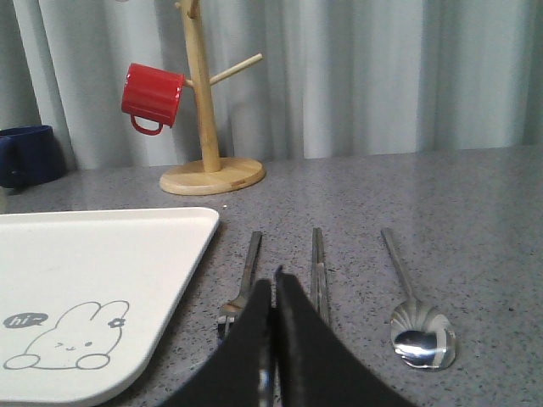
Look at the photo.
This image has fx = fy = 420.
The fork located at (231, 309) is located 16.6 cm from the end effector's fingertips.
